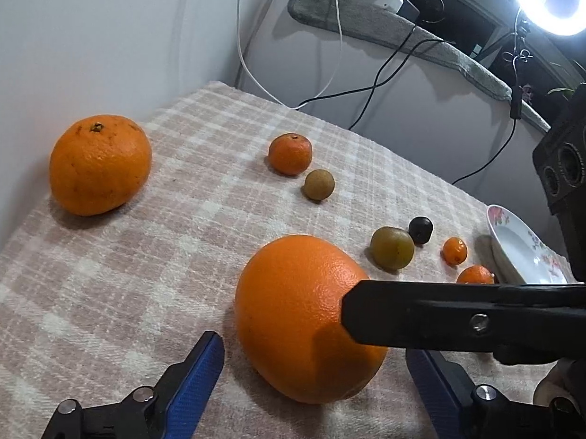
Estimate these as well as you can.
A grasp on the greenish-brown round fruit seen at (391, 245) requires a jaw opening of about 0.034 m.
Seen from the camera, the greenish-brown round fruit seen at (391, 245) lies at a depth of 0.207 m.
The greenish-brown round fruit seen at (391, 245) and the large round orange seen at (292, 288) are 0.121 m apart.
The large round orange seen at (292, 288) lies at roughly 0.105 m from the camera.
